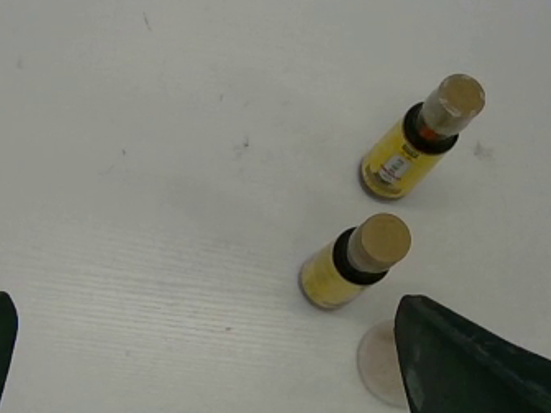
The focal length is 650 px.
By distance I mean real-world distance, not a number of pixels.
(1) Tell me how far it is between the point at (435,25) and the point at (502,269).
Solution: Straight line: 21.3 cm.
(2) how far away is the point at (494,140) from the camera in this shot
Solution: Around 54.0 cm.
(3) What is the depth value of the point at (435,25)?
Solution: That's 56.3 cm.
